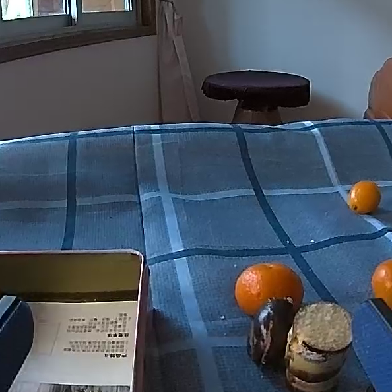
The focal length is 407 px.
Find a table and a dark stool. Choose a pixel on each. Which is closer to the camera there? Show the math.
Table: at (220, 180), depth ≈ 46.0 cm
Dark stool: at (255, 94), depth ≈ 213.7 cm
Comparison: 46.0 < 213.7
Closer: table
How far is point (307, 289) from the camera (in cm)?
30.4
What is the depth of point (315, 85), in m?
2.504
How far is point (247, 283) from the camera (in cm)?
26.9
